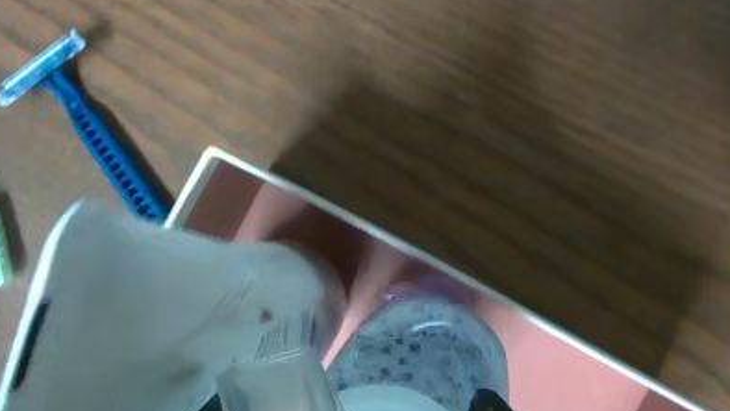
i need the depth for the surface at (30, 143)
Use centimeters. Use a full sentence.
The surface at (30, 143) has a depth from the camera of 26.4 centimetres.
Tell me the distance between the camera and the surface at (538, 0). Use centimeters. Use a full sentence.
From the lens, the surface at (538, 0) is about 26.1 centimetres away.
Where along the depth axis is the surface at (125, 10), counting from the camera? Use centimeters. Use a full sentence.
From the viewpoint of this photo, the surface at (125, 10) is 26.5 centimetres away.
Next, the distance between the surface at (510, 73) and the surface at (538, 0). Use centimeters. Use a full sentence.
In the real scene, the surface at (510, 73) and the surface at (538, 0) are separated by 3.3 centimetres, point to point.
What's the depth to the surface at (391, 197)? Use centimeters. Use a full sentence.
From the viewpoint of this photo, the surface at (391, 197) is 26.1 centimetres away.
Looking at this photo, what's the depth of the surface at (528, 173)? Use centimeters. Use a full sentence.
In this image, the depth of the surface at (528, 173) is roughly 26.0 centimetres.
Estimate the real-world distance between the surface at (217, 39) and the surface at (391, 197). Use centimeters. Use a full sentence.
The surface at (217, 39) and the surface at (391, 197) sit about 10.3 centimetres from each other.
